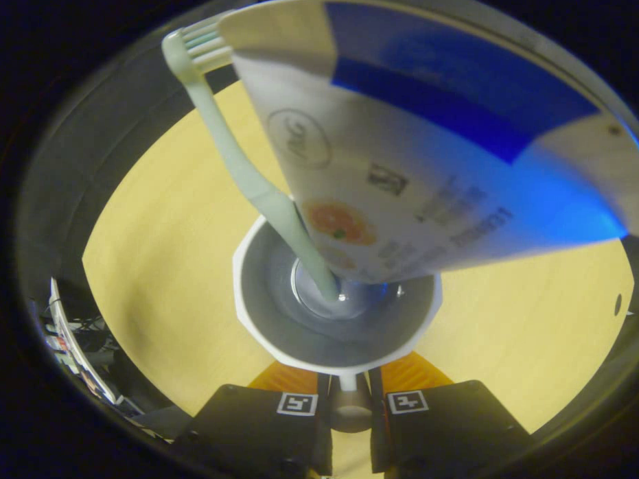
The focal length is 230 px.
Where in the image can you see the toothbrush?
(237, 165)

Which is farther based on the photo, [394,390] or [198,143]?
[198,143]

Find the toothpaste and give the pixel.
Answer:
[429, 158]

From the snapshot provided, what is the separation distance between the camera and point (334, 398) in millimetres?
67

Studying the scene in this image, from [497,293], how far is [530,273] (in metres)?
0.068

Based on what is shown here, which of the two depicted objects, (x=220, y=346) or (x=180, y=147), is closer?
(x=220, y=346)

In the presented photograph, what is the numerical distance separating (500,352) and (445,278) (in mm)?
142

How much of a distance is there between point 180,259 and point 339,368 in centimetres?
26.1

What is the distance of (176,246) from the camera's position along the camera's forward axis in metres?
0.257

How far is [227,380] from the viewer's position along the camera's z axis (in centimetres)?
20.4

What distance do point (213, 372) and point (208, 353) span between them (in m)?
0.031

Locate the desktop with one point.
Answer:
(168, 267)

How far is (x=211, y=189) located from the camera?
0.267 m

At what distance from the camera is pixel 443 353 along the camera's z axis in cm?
17.9

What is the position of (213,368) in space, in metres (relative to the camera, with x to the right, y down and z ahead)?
(-0.143, 0.181, 0.211)

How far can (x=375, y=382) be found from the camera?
0.072 m

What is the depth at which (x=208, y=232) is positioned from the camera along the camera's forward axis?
0.825 feet

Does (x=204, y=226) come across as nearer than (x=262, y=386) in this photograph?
No

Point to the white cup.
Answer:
(263, 323)

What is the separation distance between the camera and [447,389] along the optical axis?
0.054 metres

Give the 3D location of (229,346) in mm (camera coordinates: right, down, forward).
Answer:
(-111, 140, 215)
